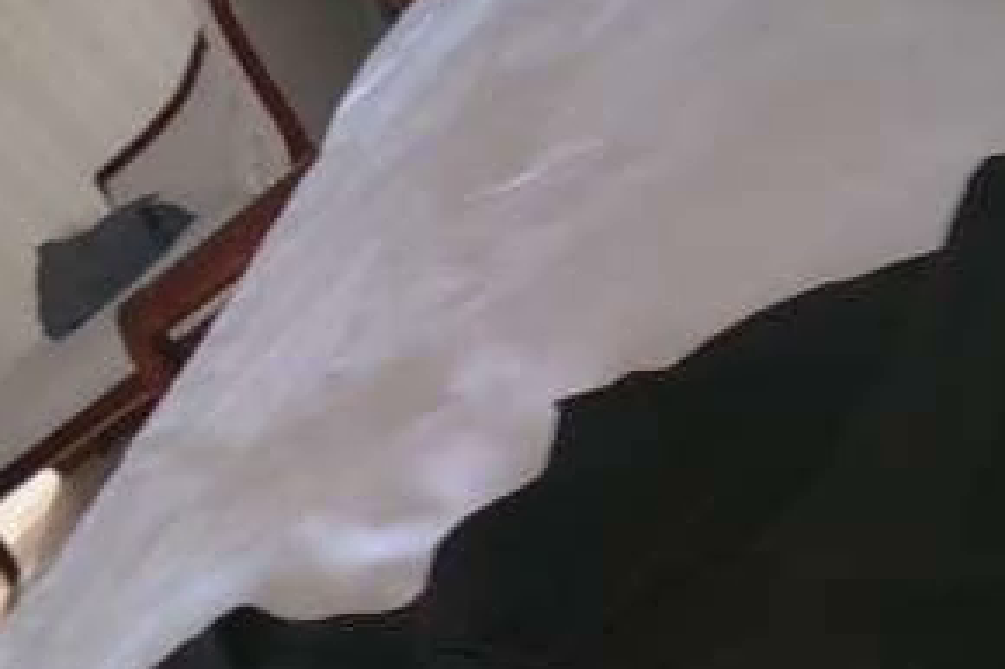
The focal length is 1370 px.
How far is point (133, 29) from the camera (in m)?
3.50
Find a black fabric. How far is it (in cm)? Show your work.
Location: (91, 265)
Edge pixels: (38, 301), (171, 202)
Size in pixels = √((171 - 38)² + (301 - 202)²) = 166 px
Actual size ≈ 44.8 cm
Depth = focal length × actual size / size in pixels = 1370 × 44.8 / 166 = 369.7 cm
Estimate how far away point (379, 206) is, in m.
0.82
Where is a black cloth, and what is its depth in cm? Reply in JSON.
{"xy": [829, 636], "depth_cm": 27.1}
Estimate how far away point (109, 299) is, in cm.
355.7
